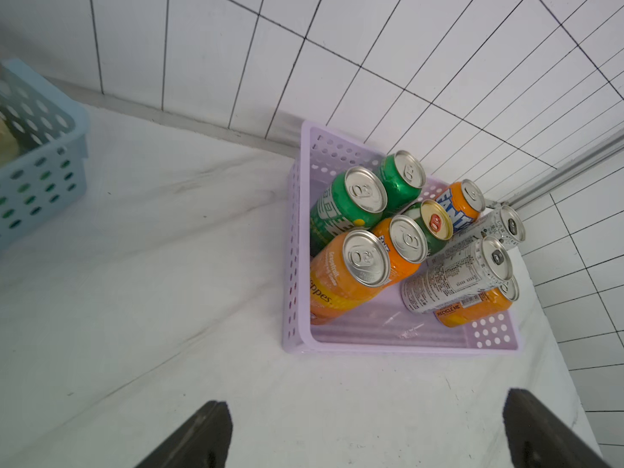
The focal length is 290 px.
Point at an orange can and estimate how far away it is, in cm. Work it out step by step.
Pixel: (352, 264)
Edges: (327, 245), (358, 305)
Size in the image = sqrt((358 - 327)^2 + (305 - 245)^2) = 68 px
Actual size ≈ 6.0 cm
Depth = focal length * actual size / size in the image = 290 * 6.0 / 68 = 25.6 cm
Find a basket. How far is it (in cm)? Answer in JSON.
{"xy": [380, 327], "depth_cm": 38.6}
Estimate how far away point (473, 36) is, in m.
0.36
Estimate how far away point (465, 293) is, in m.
0.35
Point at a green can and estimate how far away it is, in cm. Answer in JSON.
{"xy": [400, 172], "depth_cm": 35.1}
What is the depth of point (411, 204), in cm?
36.9
